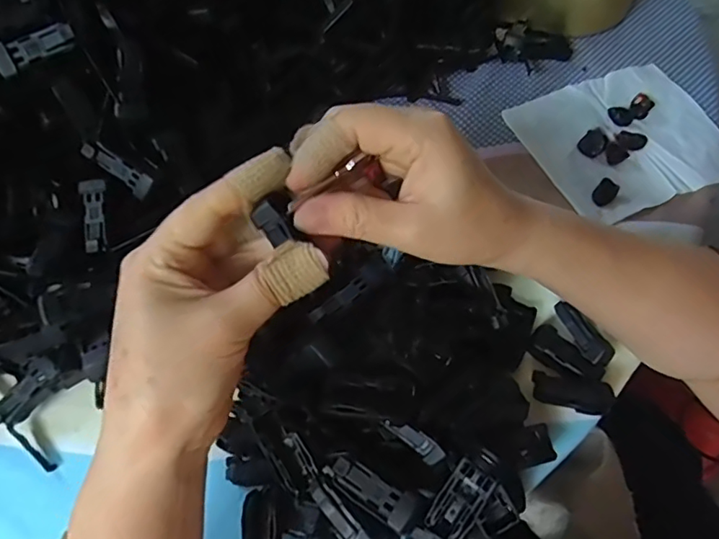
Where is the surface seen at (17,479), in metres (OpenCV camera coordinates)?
(-0.191, 0.117, 0.341)

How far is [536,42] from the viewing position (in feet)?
1.656

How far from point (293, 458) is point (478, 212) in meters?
0.164

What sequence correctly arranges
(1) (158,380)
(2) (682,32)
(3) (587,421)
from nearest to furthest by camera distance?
(1) (158,380), (3) (587,421), (2) (682,32)

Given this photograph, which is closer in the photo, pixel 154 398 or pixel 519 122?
pixel 154 398

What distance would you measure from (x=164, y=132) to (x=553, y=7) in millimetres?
374

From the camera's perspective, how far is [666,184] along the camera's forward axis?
0.404 metres

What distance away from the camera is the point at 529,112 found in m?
0.458

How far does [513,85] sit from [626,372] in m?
0.269

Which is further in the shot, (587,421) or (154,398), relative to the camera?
(587,421)

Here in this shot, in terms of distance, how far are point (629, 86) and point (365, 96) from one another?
0.789ft

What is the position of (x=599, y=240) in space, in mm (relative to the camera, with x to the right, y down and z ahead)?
(127, -16, 278)

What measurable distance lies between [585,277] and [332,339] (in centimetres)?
14.0

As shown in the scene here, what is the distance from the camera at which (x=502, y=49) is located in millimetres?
489

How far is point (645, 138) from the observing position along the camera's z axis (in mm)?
428

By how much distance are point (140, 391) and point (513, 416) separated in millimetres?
195

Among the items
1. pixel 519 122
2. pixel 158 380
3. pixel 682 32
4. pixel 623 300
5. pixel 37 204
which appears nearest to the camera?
pixel 158 380

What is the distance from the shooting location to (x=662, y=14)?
0.511 meters

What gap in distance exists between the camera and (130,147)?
34.9 cm

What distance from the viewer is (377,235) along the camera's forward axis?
0.241m

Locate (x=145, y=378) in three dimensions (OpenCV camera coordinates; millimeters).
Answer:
(-79, 40, 217)

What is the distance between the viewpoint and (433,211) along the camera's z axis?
23.6 centimetres

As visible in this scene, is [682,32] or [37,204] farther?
[682,32]
